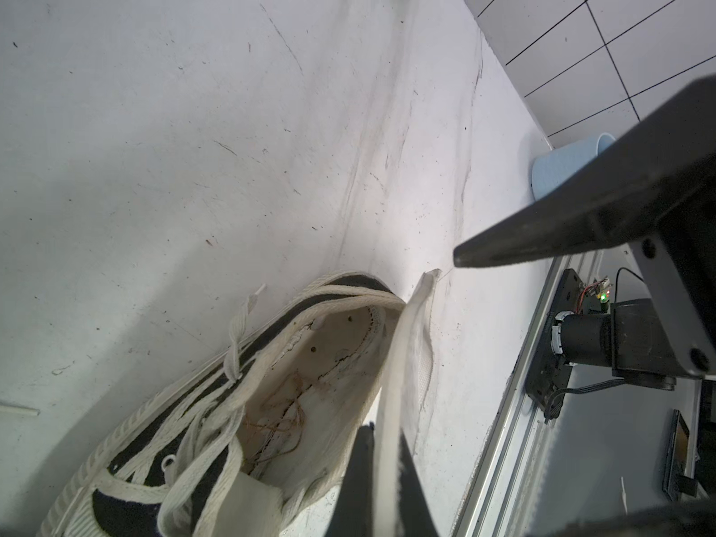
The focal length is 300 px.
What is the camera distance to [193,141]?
22.0cm

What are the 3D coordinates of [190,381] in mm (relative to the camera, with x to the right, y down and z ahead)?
(-97, 62, 182)

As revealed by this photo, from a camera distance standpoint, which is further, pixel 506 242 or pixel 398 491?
pixel 506 242

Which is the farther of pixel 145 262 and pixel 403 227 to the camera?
pixel 403 227

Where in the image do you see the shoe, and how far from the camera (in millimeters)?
(303, 367), 220 millimeters

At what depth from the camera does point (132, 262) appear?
19.8 centimetres

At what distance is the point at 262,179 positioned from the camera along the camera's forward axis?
0.790 ft

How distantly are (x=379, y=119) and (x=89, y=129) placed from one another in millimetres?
223

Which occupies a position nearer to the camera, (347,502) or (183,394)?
(347,502)

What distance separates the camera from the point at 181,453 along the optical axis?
14.1cm

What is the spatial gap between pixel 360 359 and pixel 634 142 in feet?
0.64

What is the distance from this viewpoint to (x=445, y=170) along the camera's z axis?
33.8 centimetres

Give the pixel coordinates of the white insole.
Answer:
[404,354]

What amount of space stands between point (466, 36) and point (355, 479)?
0.47 meters

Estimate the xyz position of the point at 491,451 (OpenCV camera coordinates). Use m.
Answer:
(0.151, 0.194, 0.331)

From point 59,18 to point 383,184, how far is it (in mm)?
239

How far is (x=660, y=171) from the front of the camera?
73 mm

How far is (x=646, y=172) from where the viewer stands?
7.4cm

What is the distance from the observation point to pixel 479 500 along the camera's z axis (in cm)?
31.5
